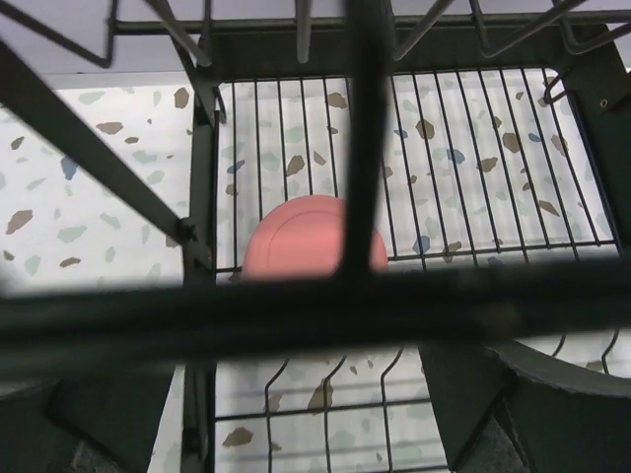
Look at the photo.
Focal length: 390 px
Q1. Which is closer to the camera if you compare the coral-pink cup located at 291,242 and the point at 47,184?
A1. coral-pink cup located at 291,242

